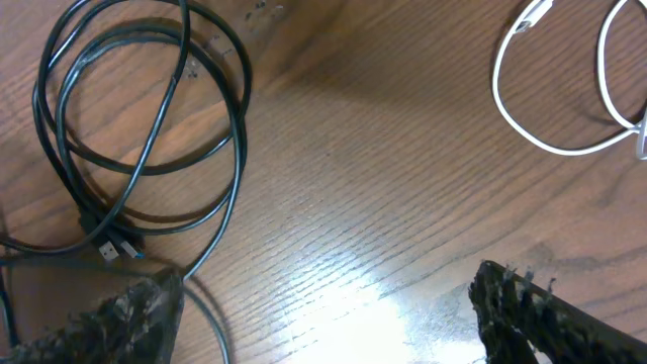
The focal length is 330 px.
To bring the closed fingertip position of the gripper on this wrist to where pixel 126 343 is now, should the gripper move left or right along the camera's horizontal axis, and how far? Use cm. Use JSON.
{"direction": "left", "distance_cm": 4.5}

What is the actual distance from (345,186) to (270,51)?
10.5cm

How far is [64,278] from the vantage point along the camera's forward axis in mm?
249

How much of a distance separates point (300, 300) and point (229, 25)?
19.8 centimetres

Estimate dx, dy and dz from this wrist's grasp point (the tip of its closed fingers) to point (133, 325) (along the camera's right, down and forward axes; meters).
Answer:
(-0.045, 0.000, -0.017)

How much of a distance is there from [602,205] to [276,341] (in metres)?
0.240

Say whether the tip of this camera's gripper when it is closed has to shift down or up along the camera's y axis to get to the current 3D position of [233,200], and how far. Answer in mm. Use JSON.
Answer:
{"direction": "up", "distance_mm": 21}

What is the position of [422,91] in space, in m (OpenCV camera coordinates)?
(0.067, -0.059, 0.216)

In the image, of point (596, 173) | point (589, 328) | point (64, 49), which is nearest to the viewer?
point (589, 328)

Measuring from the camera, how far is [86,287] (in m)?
0.248

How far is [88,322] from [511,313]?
98mm

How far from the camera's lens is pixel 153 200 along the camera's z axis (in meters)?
0.238

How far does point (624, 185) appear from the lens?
210mm

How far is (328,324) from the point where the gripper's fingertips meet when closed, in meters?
0.155

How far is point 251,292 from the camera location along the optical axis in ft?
0.778

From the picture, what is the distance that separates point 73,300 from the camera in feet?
0.819

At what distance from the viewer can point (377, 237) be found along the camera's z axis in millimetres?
226

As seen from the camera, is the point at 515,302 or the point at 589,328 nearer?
the point at 589,328

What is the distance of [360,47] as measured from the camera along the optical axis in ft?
0.713

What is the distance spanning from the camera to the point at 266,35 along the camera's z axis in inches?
8.73

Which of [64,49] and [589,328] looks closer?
[589,328]

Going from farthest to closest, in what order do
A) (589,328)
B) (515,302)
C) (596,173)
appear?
1. (596,173)
2. (515,302)
3. (589,328)

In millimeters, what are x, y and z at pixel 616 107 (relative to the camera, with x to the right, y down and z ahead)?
(188, -46, 207)

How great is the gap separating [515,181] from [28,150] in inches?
13.72

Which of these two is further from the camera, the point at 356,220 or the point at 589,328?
the point at 356,220

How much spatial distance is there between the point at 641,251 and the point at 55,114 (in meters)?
0.412

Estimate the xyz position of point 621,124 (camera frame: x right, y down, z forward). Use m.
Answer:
(0.192, -0.036, 0.207)
